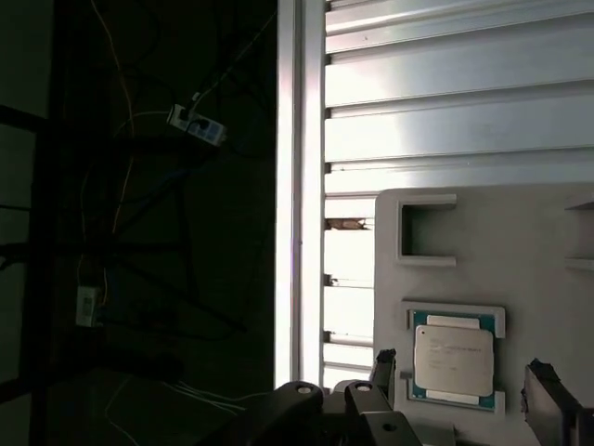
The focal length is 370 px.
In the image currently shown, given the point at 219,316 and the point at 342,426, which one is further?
the point at 219,316

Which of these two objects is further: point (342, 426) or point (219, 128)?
point (219, 128)

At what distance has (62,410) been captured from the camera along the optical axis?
130.1 centimetres

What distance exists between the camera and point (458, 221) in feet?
0.699

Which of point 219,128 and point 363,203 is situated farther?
point 219,128

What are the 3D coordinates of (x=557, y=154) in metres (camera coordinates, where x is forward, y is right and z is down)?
(0.203, 0.146, -0.042)

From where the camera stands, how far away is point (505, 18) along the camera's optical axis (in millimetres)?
214

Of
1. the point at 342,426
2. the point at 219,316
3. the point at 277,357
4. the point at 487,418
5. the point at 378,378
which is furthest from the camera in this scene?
the point at 219,316

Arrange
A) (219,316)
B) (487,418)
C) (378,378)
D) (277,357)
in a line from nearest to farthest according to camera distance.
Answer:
(378,378) → (487,418) → (277,357) → (219,316)

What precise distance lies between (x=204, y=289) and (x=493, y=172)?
1.040 m

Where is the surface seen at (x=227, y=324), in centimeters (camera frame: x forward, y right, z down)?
(112.0, -20.6, 28.8)

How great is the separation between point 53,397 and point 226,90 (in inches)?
48.80

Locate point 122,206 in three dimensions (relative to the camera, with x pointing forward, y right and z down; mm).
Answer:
(1258, -595, -80)

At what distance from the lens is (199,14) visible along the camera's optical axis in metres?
1.177

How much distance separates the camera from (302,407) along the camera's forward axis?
0.107 metres

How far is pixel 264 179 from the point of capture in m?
1.096

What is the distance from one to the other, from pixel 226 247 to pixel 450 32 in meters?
0.970

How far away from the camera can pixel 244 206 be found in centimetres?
111.3

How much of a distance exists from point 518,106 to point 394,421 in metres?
0.197

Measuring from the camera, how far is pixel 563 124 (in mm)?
203

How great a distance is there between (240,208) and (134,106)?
1.779 feet

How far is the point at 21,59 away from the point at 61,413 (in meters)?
1.227

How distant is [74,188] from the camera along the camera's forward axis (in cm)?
131.5
